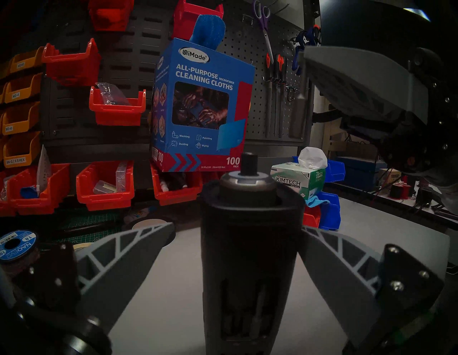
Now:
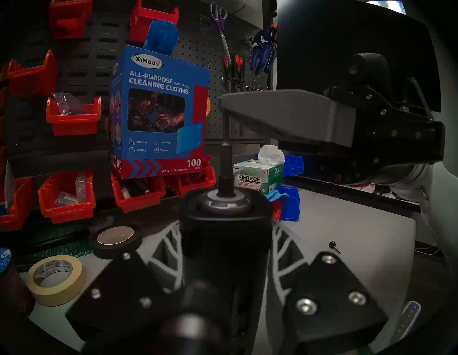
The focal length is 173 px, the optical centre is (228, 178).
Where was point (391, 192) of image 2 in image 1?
[430, 207]
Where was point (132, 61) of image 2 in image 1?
[179, 54]
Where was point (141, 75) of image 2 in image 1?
[188, 69]
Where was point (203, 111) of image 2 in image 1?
[245, 109]
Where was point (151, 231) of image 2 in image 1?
[186, 227]
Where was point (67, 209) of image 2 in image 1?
[104, 197]
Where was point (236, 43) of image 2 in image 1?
[277, 43]
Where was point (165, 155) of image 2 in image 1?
[206, 151]
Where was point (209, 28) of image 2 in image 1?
[251, 28]
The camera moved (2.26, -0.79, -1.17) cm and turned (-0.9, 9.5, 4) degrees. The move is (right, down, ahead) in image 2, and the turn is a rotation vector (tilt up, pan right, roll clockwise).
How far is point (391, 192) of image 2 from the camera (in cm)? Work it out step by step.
Match in image 1: (430, 207)
Lens distortion: too large to triangulate
Estimated depth ≈ 70.2 cm
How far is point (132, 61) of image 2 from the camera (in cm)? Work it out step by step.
Match in image 1: (179, 54)
Lens distortion: too large to triangulate
Estimated depth ≈ 26.2 cm
